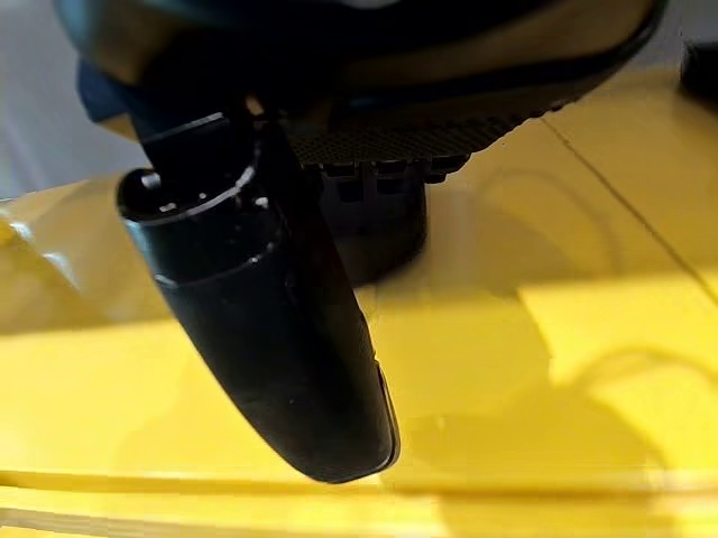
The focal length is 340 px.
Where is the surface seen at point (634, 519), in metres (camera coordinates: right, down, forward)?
(0.106, 0.092, 0.129)

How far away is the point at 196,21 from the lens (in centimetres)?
4.2

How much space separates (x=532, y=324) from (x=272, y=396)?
0.554 feet

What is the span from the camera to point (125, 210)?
5.6 centimetres

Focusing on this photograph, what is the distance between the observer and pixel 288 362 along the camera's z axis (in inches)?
2.42

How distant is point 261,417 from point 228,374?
0.039 ft

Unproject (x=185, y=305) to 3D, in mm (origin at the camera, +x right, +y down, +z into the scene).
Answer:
(-28, 4, 56)

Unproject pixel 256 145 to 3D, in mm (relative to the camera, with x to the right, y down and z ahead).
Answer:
(-16, -21, 52)

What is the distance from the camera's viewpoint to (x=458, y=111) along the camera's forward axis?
5.7 cm

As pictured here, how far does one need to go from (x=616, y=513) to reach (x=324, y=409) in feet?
0.46

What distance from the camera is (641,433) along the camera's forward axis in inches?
5.89

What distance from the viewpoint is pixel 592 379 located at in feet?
0.56

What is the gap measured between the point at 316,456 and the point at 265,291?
41 mm

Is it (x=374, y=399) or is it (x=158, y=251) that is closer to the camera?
(x=158, y=251)

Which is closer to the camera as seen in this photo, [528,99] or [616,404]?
[528,99]

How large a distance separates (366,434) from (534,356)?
13.9cm

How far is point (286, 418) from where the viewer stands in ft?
0.22

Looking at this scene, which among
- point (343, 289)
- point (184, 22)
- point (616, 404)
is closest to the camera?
point (184, 22)

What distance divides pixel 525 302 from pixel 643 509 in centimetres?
10.4

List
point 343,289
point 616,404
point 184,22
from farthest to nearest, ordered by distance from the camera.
point 616,404 > point 343,289 > point 184,22

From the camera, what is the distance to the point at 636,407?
0.518 ft

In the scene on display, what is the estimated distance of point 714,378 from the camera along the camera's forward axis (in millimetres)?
159

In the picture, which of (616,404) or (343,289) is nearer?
(343,289)
